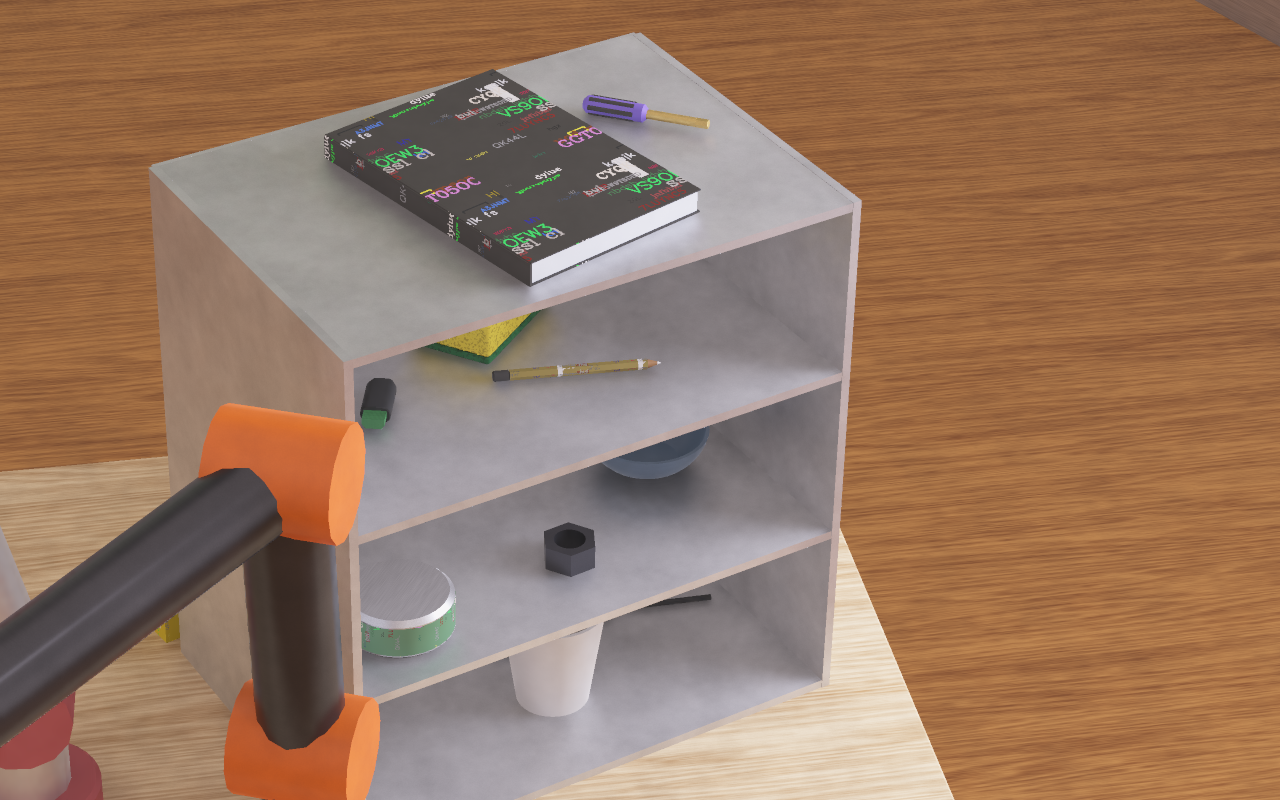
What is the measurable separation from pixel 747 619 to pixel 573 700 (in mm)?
193

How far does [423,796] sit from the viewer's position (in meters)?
2.64

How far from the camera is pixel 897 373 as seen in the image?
14.773ft

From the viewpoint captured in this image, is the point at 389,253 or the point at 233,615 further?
the point at 233,615

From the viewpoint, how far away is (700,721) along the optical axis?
2.72 m

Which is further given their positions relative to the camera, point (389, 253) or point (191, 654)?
point (191, 654)

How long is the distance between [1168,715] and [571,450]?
1.59 meters

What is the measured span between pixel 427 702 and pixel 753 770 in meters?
0.27

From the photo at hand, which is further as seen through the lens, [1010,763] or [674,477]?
[1010,763]

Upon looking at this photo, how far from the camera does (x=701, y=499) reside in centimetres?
272.0

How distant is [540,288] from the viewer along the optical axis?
95.00 inches

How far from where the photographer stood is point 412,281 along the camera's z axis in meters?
2.42

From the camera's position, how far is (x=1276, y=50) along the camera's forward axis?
5.29 metres

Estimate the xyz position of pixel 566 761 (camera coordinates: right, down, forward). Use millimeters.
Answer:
(-58, 284, 2679)

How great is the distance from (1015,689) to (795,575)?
124.8 centimetres

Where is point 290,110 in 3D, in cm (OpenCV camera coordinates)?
(-51.9, -43.0, 505.9)

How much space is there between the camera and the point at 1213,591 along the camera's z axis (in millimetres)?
4118

